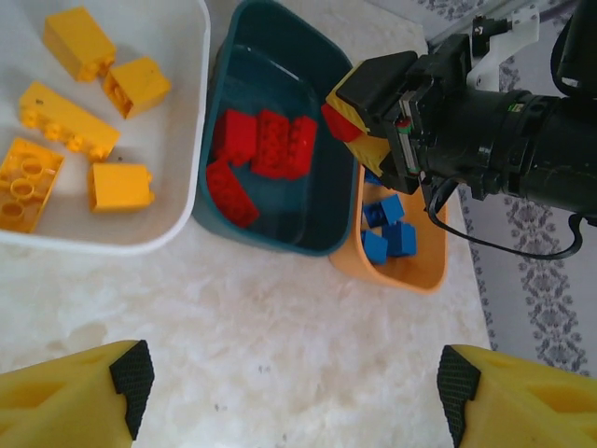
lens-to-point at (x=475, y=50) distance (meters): 0.250
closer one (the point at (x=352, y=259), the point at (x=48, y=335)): point at (x=48, y=335)
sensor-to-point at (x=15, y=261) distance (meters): 0.256
